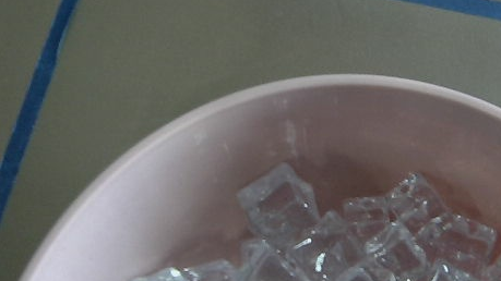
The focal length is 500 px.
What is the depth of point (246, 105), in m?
0.15
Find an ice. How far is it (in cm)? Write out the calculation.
Location: (277, 203)
Opposite edges: (251, 226), (310, 187)
Apparent size = √((310 − 251)² + (226 − 187)²) = 71 px
True size ≈ 2.8 cm
Depth = focal length × true size / apparent size = 500 × 2.8 / 71 = 19.7 cm
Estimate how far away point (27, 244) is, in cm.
23.8
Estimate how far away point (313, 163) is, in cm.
20.0
